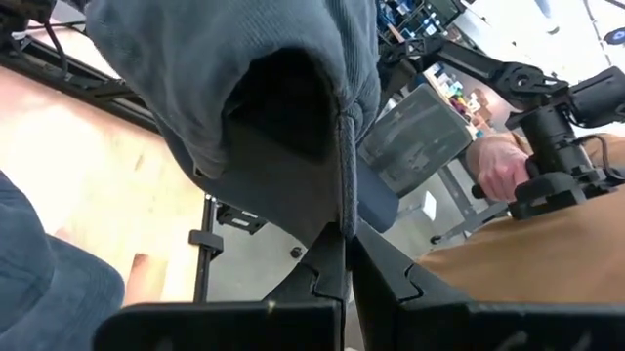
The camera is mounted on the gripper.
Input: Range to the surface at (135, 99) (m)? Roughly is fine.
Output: Looks like 0.58 m.
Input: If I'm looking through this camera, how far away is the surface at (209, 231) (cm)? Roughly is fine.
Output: It's roughly 55 cm from the lens.
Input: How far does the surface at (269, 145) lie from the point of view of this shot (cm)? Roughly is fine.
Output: Around 13 cm.
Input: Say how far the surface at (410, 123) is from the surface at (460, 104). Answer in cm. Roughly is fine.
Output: Around 188 cm, point to point.
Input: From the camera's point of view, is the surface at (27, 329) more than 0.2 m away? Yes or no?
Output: Yes.
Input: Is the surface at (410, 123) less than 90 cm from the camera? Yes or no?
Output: No.
